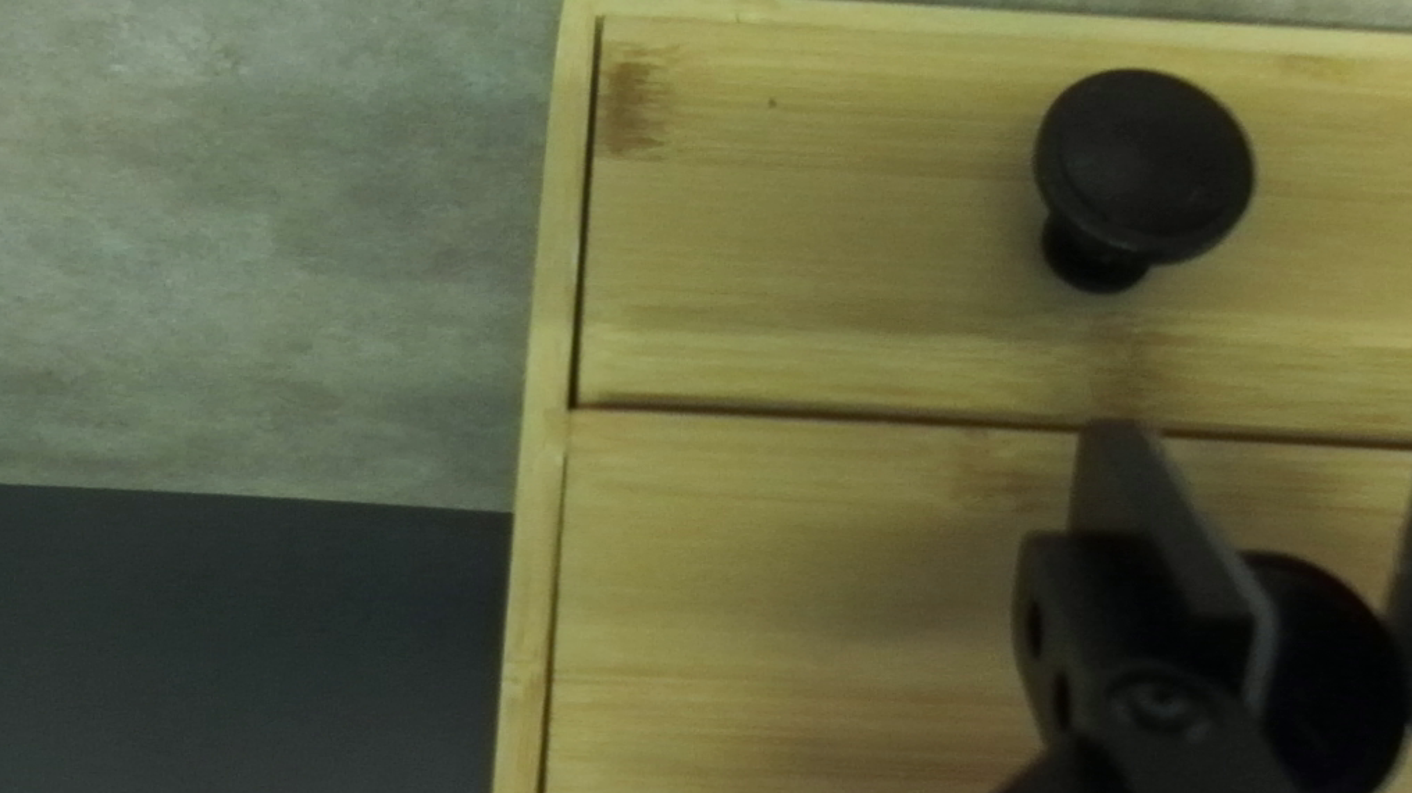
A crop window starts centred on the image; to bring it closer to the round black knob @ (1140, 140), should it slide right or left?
right
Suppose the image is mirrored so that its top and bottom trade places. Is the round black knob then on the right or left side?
right
